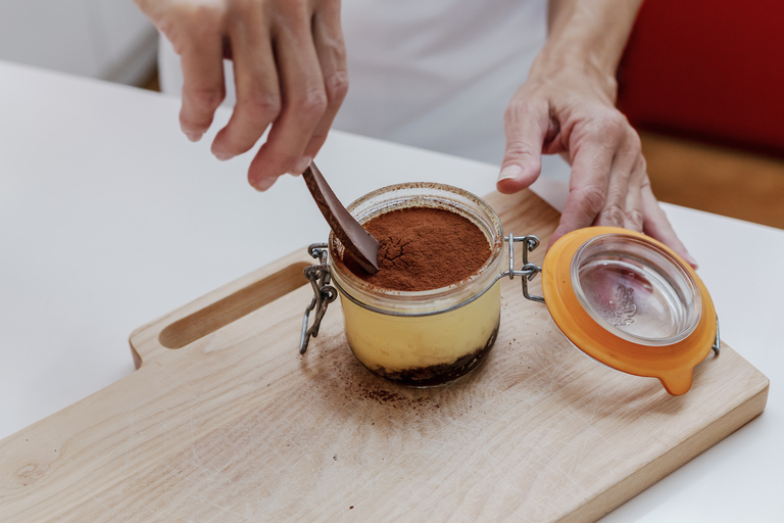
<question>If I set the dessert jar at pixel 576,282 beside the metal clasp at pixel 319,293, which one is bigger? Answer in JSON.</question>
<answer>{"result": "dessert jar"}</answer>
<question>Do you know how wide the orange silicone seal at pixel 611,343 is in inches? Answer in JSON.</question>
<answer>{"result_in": 3.5}</answer>
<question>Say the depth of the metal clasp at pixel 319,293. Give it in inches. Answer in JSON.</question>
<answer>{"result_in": 21.3}</answer>
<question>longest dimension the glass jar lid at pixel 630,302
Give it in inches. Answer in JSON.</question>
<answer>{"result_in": 3.7}</answer>
